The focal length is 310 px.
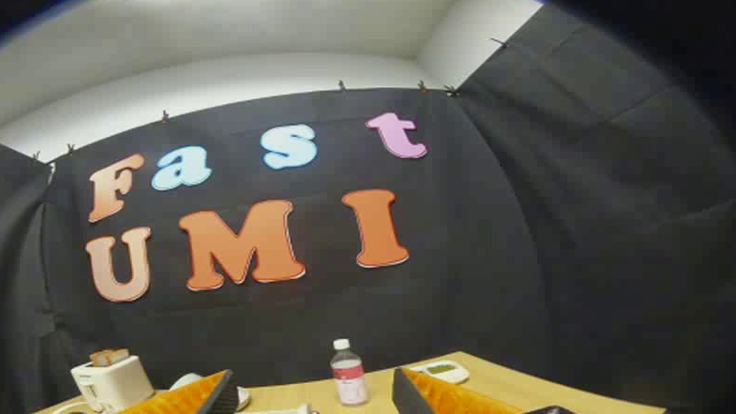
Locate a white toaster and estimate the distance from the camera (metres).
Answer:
[109,380], 0.364 metres

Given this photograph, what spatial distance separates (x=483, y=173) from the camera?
99.6 cm

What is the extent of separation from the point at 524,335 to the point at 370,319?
0.520 metres

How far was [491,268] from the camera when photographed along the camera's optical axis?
2.916 feet

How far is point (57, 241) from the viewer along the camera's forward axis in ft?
2.140

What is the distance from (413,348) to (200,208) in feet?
2.597

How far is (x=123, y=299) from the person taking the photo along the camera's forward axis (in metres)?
0.670

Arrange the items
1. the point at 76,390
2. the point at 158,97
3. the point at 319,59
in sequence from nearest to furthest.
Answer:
1. the point at 76,390
2. the point at 158,97
3. the point at 319,59

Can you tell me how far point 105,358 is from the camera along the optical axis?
41.9cm

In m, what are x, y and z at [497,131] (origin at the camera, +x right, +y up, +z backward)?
(0.485, 0.338, -1.041)

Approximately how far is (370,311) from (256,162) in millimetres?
614

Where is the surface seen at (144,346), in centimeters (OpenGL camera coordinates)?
(-64.6, -44.4, -63.0)

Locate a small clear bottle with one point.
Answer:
[349, 372]

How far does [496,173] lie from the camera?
99.7 cm

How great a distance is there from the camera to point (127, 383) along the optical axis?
427 mm

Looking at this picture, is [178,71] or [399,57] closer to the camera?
[178,71]

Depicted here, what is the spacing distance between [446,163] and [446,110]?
265 millimetres

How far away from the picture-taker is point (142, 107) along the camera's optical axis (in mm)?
1059

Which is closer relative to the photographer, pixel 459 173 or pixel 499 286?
pixel 499 286
